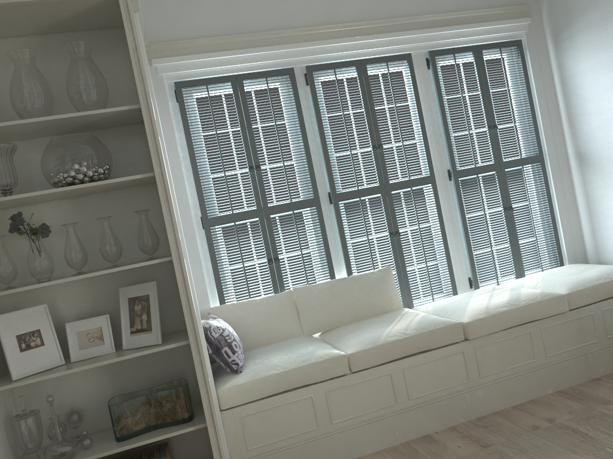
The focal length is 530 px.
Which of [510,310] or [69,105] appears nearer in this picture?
[69,105]

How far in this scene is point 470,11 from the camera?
4243 mm

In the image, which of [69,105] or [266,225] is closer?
[69,105]

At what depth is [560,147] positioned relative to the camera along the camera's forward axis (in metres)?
4.47

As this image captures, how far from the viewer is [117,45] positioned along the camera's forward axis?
2800 mm

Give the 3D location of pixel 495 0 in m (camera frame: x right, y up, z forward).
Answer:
(1.55, 1.88, 4.36)

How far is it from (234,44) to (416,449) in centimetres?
293

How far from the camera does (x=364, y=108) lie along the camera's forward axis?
13.1ft

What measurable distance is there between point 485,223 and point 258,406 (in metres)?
2.36

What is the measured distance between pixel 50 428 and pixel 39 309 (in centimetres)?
57

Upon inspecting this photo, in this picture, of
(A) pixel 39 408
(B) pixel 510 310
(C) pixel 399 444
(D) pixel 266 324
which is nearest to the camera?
(A) pixel 39 408

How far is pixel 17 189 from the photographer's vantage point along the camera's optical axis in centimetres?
266

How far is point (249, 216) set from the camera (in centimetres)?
375

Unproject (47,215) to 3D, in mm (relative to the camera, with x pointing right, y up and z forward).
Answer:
(-1312, 71, 2690)

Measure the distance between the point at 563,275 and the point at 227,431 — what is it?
2.67m

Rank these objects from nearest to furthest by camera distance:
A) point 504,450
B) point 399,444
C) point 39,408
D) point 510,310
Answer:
1. point 39,408
2. point 504,450
3. point 399,444
4. point 510,310

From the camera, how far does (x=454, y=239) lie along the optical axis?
4234mm

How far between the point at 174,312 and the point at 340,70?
7.41 ft

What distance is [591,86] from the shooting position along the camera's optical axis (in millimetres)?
4102

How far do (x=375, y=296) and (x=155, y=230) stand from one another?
1773 mm

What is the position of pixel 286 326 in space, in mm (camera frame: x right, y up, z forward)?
(-138, -667, 3660)

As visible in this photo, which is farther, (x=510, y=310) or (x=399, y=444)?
(x=510, y=310)

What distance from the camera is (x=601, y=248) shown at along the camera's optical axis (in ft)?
14.2
